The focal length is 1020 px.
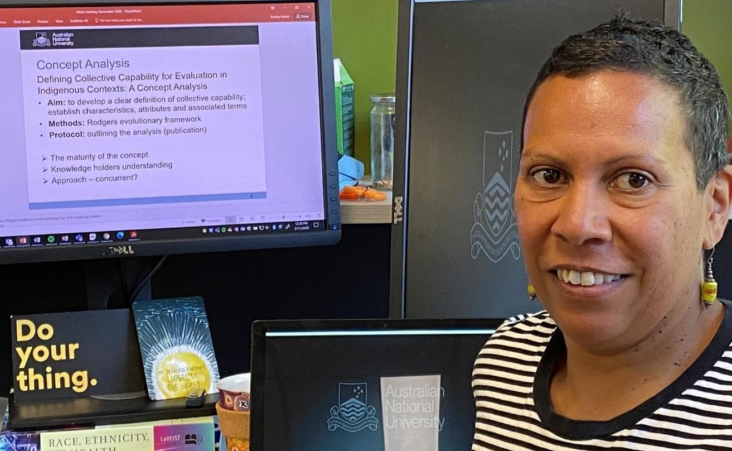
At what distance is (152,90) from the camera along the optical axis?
1.47m

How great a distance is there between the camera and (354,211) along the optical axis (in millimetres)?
1548

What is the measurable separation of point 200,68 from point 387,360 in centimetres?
50

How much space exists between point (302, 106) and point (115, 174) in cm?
29

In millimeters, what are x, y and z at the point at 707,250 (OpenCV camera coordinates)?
(286, 21, 852)

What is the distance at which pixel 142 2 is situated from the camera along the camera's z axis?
1.45 metres

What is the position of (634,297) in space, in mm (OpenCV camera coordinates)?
(214, 57, 808)

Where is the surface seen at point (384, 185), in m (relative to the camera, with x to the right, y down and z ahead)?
(0.03, -0.07, 1.68)

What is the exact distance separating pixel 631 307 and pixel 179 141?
84 centimetres

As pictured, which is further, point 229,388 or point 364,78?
point 364,78

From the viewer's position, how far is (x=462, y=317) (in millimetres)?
1382

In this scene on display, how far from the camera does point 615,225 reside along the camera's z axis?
79cm

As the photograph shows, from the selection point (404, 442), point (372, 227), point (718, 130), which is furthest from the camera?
point (372, 227)

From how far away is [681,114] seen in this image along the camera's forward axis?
792mm

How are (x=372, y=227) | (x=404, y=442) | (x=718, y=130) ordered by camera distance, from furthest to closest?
(x=372, y=227) > (x=404, y=442) > (x=718, y=130)

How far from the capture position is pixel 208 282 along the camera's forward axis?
183 cm

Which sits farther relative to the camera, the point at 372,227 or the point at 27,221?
the point at 372,227

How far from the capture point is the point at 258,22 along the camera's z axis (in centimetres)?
148

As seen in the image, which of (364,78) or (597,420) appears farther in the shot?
(364,78)

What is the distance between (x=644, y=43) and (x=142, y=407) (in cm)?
92

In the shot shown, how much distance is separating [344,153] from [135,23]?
400 mm

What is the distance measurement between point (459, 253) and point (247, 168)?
33cm

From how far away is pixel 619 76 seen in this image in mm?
797
